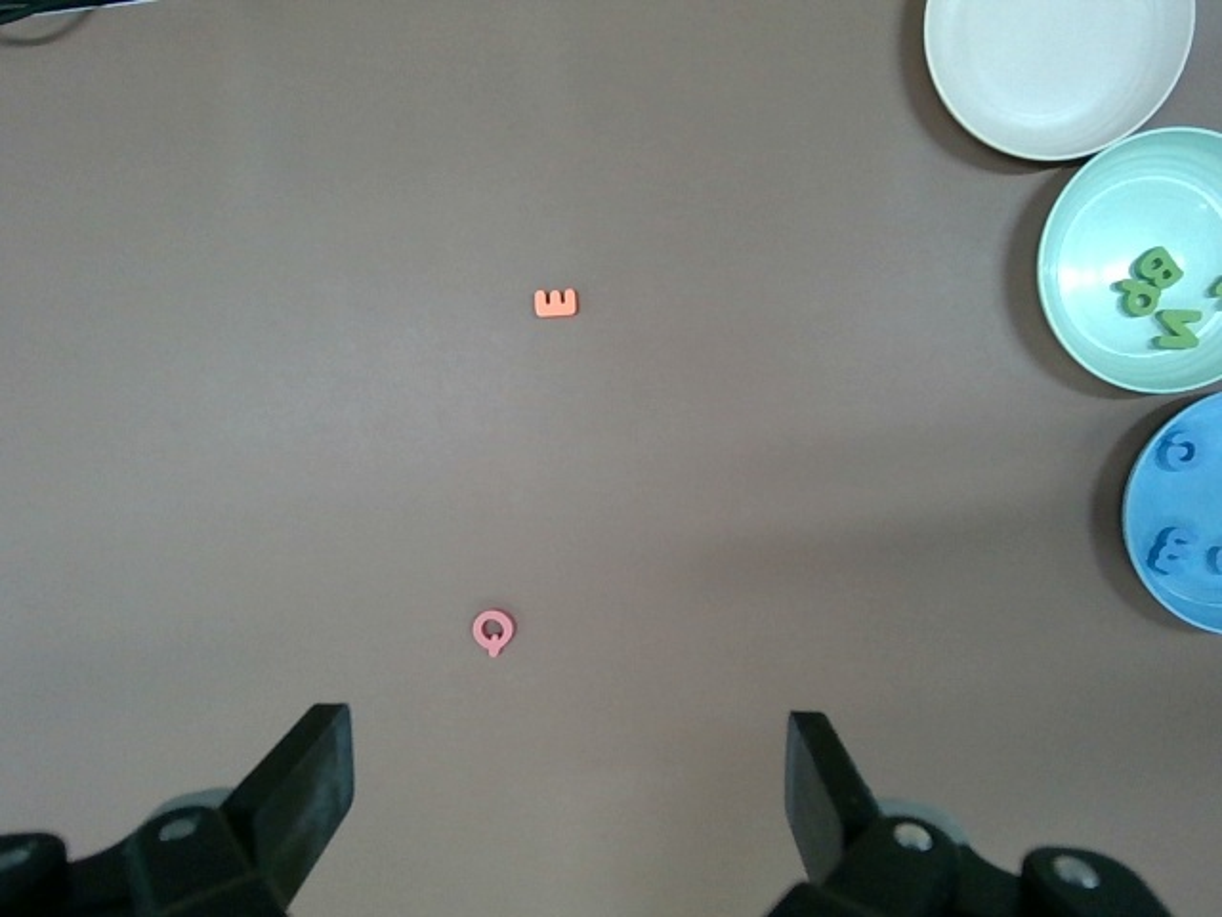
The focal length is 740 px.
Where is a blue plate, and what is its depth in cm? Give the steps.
Location: (1173, 497)
Edge pixels: (1172, 419), (1172, 612)
Size in pixels = 612 - 419 = 193 px
True size ~ 15.3 cm
Depth = focal length * true size / size in pixels = 740 * 15.3 / 193 = 58.7 cm
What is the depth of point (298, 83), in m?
0.58
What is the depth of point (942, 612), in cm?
61.0
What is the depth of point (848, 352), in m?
0.59
